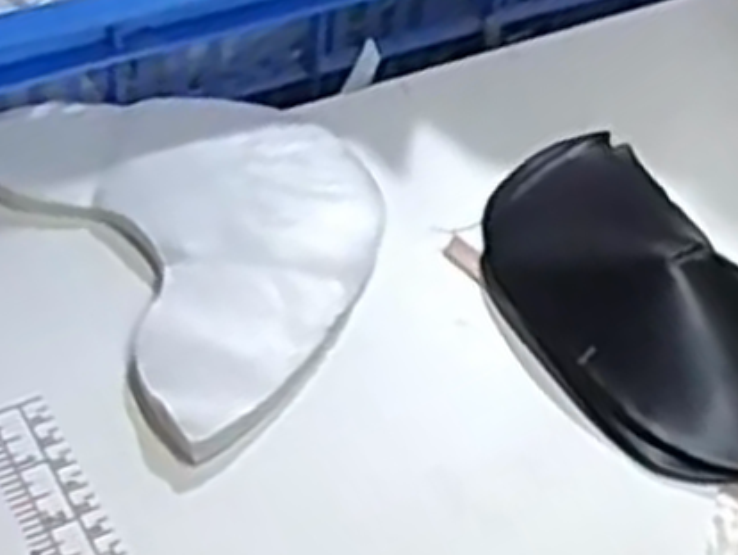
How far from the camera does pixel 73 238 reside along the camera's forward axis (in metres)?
0.539

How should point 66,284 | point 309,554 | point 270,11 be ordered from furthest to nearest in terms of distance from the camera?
1. point 270,11
2. point 66,284
3. point 309,554

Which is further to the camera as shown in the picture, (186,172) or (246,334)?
(186,172)

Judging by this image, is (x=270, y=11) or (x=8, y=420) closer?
(x=8, y=420)

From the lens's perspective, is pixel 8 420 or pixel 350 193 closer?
pixel 8 420

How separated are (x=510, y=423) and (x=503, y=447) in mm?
11

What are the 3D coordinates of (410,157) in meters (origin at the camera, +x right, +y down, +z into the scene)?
(0.018, -0.051, 0.601)

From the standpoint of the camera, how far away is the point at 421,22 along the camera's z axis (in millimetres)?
660

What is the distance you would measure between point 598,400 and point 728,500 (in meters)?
0.059

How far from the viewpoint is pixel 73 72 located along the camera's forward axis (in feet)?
1.881

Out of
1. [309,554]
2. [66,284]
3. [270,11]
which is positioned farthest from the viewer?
[270,11]

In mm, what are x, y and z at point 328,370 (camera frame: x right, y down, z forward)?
(-15, 34, 514)

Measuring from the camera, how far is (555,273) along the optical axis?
54.3cm

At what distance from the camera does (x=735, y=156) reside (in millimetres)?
612

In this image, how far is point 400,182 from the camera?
58.7 cm

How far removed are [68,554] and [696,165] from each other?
0.314 m

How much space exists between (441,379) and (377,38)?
0.201 m

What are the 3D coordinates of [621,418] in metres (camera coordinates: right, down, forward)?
(0.092, 0.051, 0.509)

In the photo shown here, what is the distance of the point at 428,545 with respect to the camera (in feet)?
1.557

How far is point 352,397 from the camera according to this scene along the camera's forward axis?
0.508 m

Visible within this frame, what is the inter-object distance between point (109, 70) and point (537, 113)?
0.608ft

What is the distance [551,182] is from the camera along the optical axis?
1.865ft

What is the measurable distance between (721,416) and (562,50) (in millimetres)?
225
